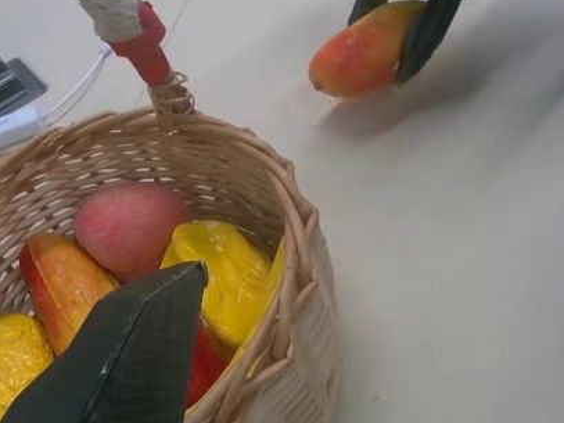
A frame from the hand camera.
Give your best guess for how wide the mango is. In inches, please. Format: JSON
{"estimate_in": 1.8}
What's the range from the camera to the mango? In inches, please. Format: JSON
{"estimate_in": 14.1}
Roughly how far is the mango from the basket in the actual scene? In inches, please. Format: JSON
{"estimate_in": 9.3}
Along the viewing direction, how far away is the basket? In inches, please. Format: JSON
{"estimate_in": 6.9}
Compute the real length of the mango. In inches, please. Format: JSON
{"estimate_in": 2.9}
